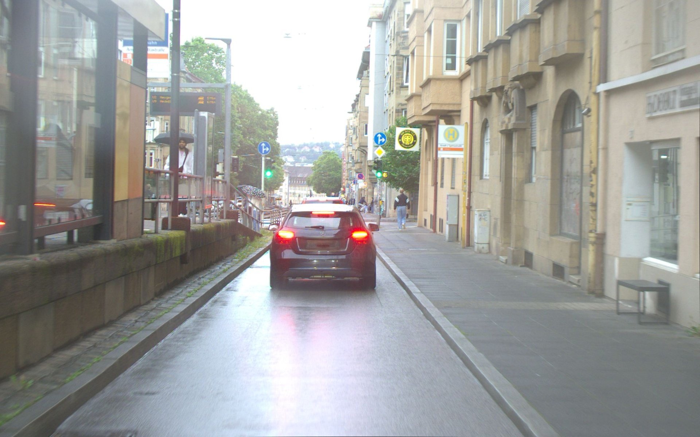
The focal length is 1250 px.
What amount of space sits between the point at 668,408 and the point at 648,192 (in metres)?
8.88

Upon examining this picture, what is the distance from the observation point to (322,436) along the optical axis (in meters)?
8.13

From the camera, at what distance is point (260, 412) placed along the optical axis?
907cm

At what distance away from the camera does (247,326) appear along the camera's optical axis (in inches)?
592

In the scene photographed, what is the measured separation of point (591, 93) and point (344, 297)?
5.23 metres

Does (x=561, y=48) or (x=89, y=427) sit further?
(x=561, y=48)

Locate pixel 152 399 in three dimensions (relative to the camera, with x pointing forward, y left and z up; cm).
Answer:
(953, 148, -141)

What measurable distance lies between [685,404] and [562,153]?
1418cm

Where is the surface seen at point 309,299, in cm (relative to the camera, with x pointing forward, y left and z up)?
(1987, 61, -135)

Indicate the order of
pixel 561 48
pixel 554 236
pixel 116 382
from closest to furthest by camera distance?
pixel 116 382 → pixel 561 48 → pixel 554 236

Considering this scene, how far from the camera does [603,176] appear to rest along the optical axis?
18.9 meters

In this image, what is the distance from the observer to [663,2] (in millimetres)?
16331

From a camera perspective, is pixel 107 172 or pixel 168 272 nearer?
pixel 107 172

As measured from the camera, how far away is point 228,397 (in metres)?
9.71

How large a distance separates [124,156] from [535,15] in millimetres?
14059

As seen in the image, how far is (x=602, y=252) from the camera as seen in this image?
18857 mm

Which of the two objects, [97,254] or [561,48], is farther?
[561,48]

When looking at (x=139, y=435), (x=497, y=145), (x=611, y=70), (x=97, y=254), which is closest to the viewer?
(x=139, y=435)

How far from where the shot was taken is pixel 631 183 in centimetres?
1760

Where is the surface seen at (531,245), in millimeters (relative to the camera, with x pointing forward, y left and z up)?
(26154, -3854, -647)

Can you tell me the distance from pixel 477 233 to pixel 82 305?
82.2ft

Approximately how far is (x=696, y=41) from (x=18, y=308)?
932 centimetres

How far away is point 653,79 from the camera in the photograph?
52.5ft
